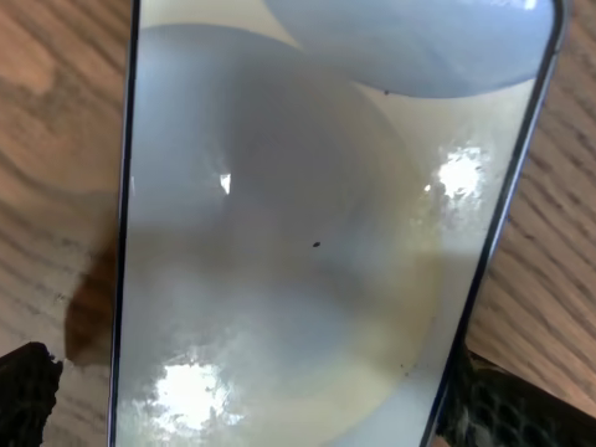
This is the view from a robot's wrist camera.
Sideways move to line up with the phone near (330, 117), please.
It's 1.6 cm to the right.
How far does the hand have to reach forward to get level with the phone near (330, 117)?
About 0.8 cm.
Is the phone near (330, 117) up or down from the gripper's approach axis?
The gripper should go up.
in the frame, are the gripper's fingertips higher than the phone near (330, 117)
No.
